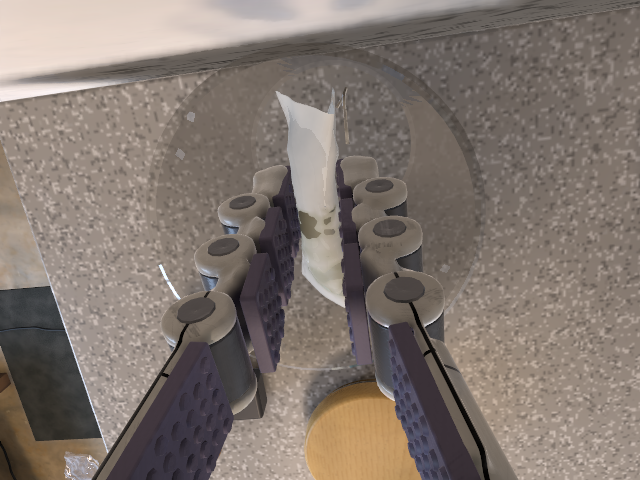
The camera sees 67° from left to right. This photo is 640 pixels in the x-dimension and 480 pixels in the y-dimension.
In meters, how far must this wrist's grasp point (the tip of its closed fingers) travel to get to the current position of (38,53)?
0.145

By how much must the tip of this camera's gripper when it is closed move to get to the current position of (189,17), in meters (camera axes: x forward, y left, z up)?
(0.015, 0.044, 0.069)

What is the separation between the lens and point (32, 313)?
1323 mm

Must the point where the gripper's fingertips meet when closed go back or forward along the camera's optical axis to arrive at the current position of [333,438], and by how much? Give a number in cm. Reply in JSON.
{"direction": "forward", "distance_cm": 18.9}

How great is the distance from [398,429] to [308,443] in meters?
0.064

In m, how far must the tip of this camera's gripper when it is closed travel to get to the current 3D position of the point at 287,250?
0.020

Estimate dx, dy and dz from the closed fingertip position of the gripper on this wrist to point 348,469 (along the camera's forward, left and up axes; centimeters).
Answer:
(19.7, -2.1, -17.1)

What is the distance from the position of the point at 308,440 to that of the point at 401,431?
0.065m

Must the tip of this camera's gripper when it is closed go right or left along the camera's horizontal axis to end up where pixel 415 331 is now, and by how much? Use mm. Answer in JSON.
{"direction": "right", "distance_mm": 18}

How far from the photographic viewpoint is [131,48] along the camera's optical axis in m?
0.230

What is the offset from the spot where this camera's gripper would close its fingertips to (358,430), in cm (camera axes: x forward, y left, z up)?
(18.5, -2.7, -13.9)

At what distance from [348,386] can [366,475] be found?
0.068m

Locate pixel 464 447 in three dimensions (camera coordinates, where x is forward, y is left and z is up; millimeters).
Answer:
(64, -19, -27)

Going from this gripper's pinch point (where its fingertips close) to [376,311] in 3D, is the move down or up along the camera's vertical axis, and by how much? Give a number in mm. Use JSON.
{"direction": "down", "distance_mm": 20}

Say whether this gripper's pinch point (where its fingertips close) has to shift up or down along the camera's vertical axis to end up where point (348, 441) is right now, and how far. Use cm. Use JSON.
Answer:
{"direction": "down", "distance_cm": 14.8}

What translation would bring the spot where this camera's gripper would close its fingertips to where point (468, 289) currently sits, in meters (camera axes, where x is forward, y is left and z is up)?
(0.173, -0.100, -0.040)

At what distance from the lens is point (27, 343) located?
4.449 feet

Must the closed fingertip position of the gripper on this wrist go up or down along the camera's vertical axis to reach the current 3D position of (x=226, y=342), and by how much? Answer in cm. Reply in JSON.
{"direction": "down", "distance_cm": 2.7}

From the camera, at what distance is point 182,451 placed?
8.0 centimetres

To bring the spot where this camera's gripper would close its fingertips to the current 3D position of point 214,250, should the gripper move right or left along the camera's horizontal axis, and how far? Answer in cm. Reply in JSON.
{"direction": "left", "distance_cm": 2.4}
